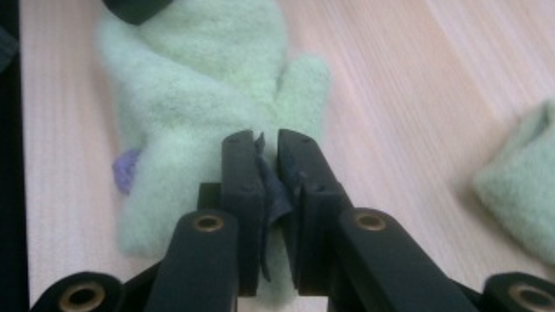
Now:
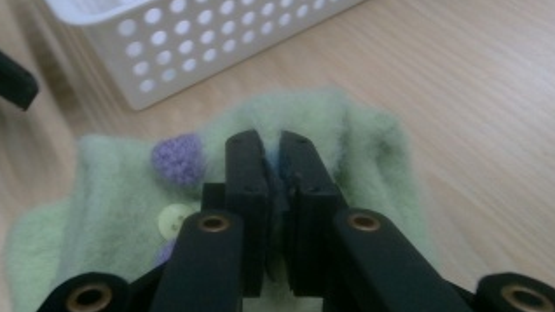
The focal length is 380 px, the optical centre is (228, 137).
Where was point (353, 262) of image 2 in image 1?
on the gripper
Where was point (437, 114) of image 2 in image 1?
out of view
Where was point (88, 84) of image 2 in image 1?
out of view
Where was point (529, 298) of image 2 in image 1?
on the gripper
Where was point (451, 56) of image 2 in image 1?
out of view
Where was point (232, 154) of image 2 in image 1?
on the gripper
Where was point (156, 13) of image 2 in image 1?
out of view
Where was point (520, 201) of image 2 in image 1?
out of view
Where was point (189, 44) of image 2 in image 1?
out of view
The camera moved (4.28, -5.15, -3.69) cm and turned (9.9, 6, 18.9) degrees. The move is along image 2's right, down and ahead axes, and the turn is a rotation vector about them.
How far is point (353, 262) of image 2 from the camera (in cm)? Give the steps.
In image 1: it moves with the camera, so can't triangulate
Depth by eye: about 6.3 cm
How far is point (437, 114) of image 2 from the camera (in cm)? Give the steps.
In image 1: out of view, so can't triangulate
Depth by eye: about 23.7 cm
